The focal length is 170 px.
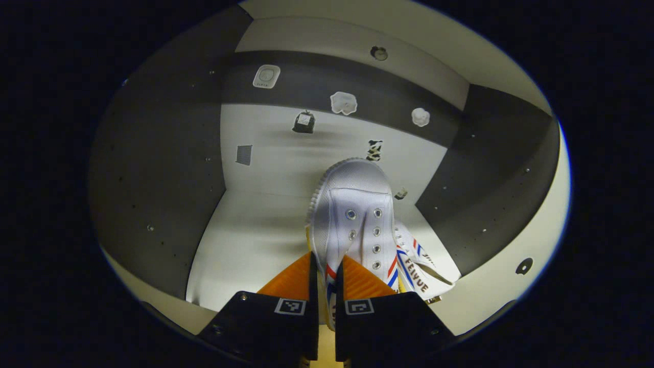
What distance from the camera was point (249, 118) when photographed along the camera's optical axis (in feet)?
0.83

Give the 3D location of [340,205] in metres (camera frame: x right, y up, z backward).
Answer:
(0.012, -0.020, -0.145)

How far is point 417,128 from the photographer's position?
0.29 meters

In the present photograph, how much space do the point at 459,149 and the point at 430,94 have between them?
167mm

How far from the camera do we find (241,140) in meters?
0.28

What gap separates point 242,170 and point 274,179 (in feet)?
0.24

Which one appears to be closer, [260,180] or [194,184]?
[194,184]

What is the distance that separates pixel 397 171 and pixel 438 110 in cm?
19.3

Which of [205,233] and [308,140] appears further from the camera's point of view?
[308,140]

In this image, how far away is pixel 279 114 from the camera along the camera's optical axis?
0.26 meters

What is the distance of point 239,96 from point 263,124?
8.0cm

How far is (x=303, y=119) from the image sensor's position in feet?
0.87

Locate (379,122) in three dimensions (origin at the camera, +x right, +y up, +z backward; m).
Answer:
(0.101, 0.137, -0.278)

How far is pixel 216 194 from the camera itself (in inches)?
10.33

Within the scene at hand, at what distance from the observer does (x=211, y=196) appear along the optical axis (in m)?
0.24

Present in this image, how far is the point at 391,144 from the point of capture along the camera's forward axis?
0.31m

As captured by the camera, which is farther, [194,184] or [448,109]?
[448,109]

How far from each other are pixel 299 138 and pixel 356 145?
0.11 metres

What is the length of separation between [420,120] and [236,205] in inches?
16.68

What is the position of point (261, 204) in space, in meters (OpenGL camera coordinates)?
(-0.132, -0.043, -0.307)

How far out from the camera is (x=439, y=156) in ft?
1.10
